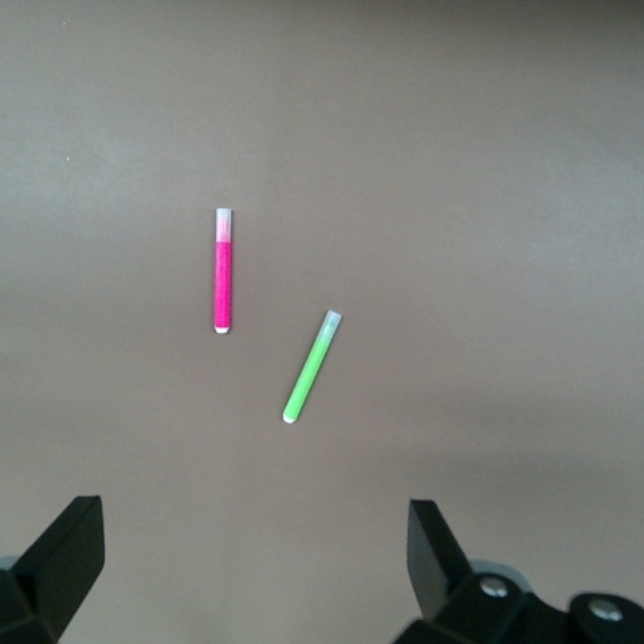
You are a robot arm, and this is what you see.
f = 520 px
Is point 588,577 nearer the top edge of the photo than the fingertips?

No.

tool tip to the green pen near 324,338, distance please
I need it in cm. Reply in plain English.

Distance from the fingertips to the green pen near 324,338: 40.2 cm.

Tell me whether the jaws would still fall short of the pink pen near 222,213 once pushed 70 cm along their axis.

no

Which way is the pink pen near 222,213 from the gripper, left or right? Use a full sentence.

To center on the pink pen near 222,213, the arm must translate left.

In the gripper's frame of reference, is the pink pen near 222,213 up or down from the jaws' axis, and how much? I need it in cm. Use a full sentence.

In the end effector frame, the vertical misalignment between the approach axis and the pink pen near 222,213 is 13.1 cm up.

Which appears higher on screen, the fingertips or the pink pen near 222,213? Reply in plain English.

In the camera image, the pink pen near 222,213 appears higher than the fingertips.

